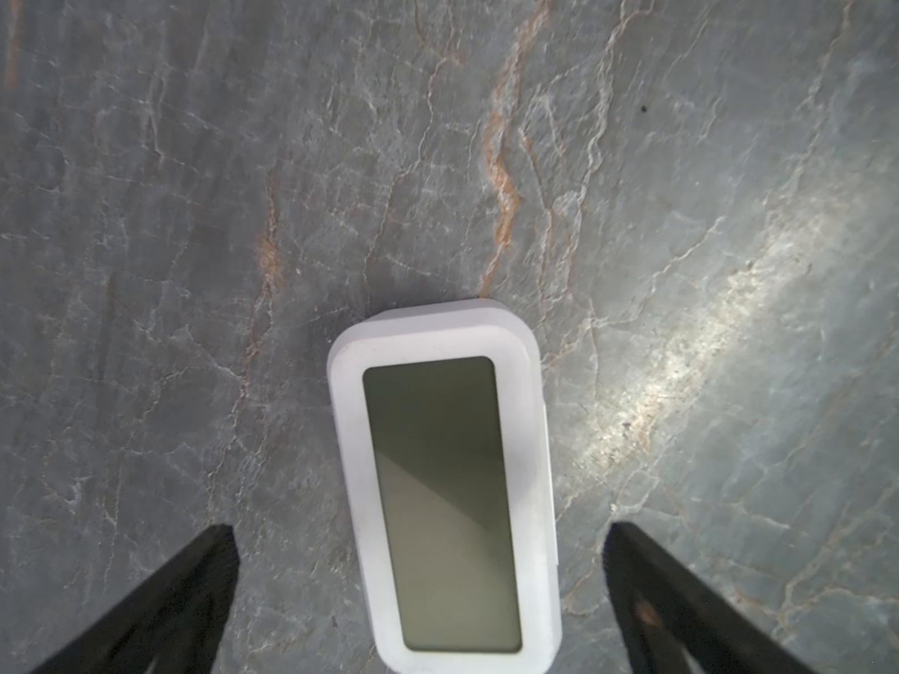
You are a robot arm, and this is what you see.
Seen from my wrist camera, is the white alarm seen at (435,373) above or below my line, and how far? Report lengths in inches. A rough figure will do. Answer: Jog 1 inch up.
